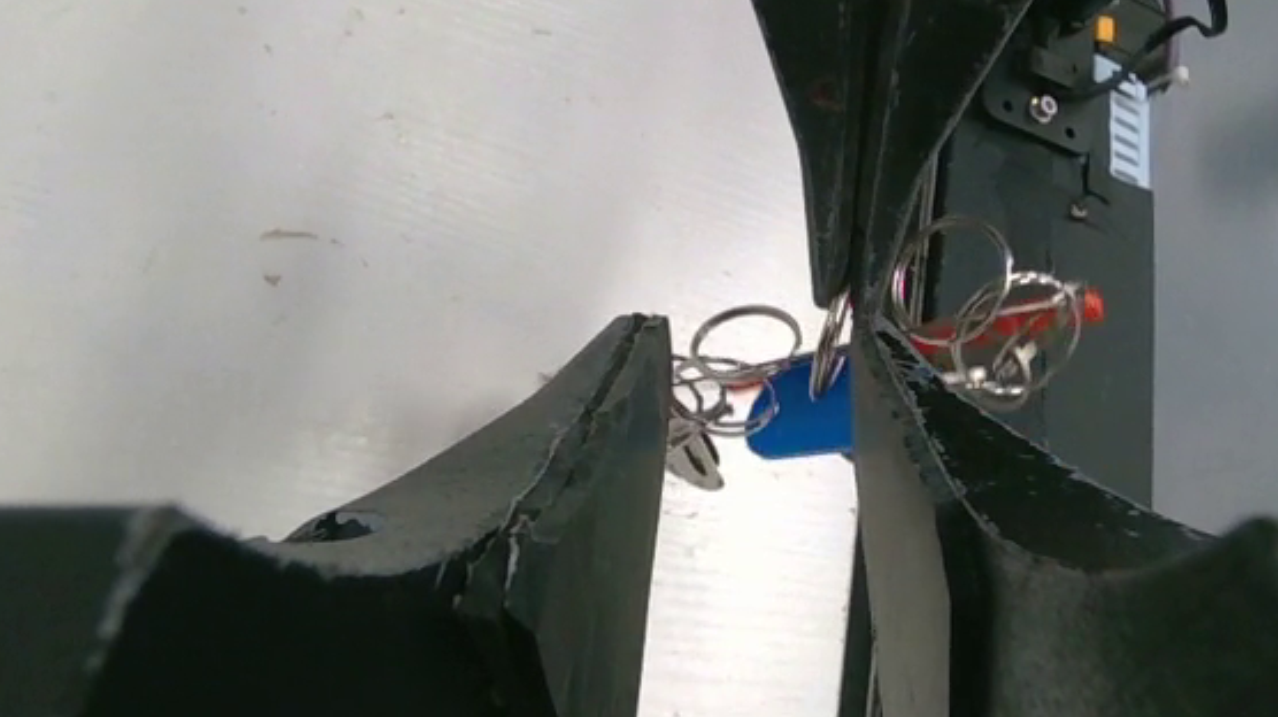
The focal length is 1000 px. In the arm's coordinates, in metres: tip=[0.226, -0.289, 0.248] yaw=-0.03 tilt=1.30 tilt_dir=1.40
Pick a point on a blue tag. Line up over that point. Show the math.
Blue tag: at (812, 430)
Where the gripper would land: (473, 499)
Gap right in the picture ≈ 0.035 m
Gap up in the picture ≈ -0.003 m
Picture right, in the arm's axes = (cos(yaw), sin(yaw)) = (cos(-0.03), sin(-0.03)) = (1.000, -0.030)
Picture up, in the arm's axes = (-sin(yaw), cos(yaw)) = (0.030, 1.000)
Move = gap right × picture right + gap up × picture up = 0.035 × (1.000, -0.030) + (-0.003) × (0.030, 1.000) = (0.035, -0.004) m
New position = tip + move = (0.226, -0.289) + (0.035, -0.004) = (0.261, -0.293) m
Length of the move = √(0.035² + (-0.004)²) = 0.035 m
Lined up before the move (within 0.02 m)? 0.035 ≥ 0.02, so no
